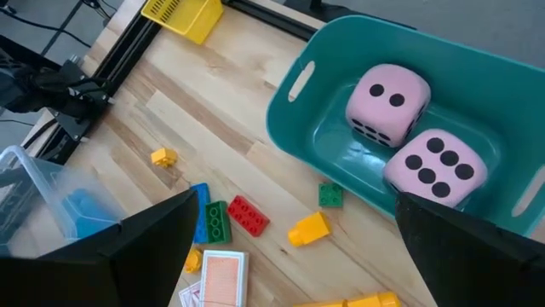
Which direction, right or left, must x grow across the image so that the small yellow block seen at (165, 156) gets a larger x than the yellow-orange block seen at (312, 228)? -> Left.
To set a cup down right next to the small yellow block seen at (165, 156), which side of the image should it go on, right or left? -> Left.
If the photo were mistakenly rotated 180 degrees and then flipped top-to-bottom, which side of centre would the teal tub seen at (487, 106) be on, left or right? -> Left.
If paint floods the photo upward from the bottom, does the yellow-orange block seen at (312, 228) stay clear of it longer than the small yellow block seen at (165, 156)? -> No.
